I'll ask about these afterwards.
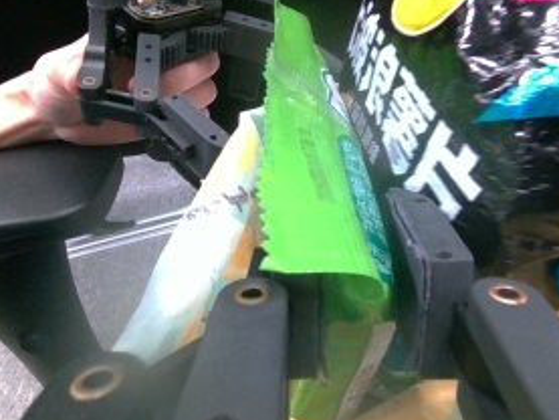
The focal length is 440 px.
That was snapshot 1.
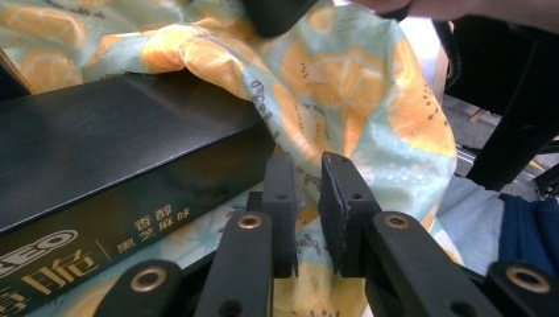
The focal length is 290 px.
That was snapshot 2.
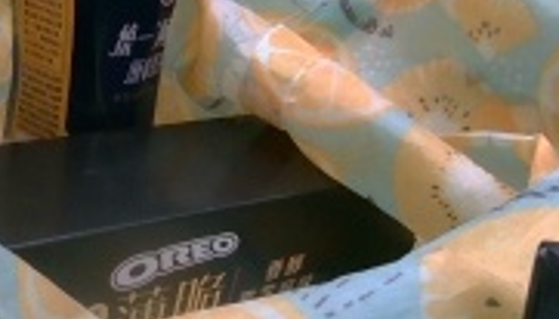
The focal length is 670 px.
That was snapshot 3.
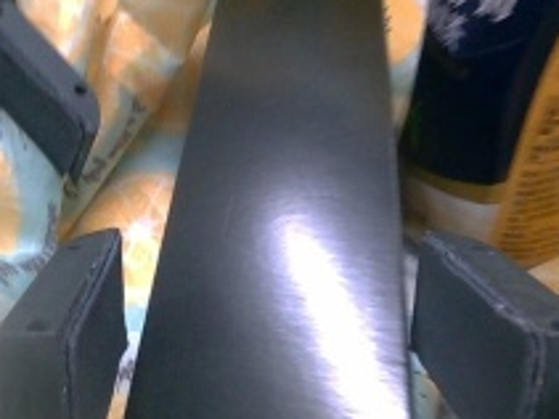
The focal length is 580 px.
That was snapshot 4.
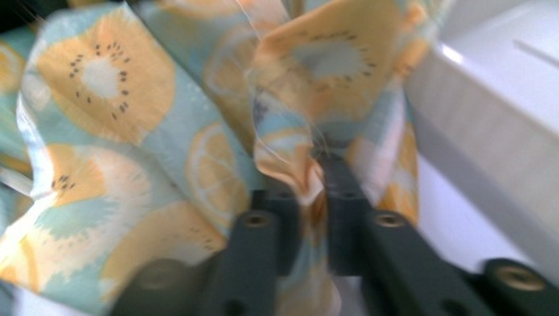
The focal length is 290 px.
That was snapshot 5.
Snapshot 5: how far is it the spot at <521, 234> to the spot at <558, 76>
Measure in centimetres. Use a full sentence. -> Between the spot at <521, 234> and the spot at <558, 76>, the distance is 8.4 cm.
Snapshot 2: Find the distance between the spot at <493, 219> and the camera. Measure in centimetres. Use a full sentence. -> The estimated depth of the spot at <493, 219> from the camera is 29.9 cm.
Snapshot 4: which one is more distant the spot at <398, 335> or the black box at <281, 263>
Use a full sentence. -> Checking the spot at <398, 335> against the black box at <281, 263>, the farther from the camera turns out to be the black box at <281, 263>.
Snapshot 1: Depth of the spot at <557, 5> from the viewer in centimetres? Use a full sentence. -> The spot at <557, 5> lies at roughly 7.8 cm from the camera.
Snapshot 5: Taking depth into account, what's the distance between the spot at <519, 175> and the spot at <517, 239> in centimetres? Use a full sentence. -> The distance from the spot at <519, 175> to the spot at <517, 239> is 2.2 cm.
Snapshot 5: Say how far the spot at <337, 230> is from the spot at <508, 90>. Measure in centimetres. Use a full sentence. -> The real-world distance between the spot at <337, 230> and the spot at <508, 90> is approximately 11.8 cm.
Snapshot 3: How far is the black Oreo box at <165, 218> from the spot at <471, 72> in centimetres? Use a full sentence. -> The segment joining the black Oreo box at <165, 218> and the spot at <471, 72> has a length of 10.7 cm.
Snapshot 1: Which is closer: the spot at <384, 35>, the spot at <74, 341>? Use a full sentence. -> Of the spot at <384, 35> and the spot at <74, 341>, the lower depth value goes to the spot at <384, 35>.
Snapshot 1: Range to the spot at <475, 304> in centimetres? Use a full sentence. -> The distance between the lens and the spot at <475, 304> is 6.6 cm.
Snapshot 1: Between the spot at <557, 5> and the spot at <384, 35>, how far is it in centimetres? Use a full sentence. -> The vector from the spot at <384, 35> to the spot at <557, 5> has a length of 5.4 cm.
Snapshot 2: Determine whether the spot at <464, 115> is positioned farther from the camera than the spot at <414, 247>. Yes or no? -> yes
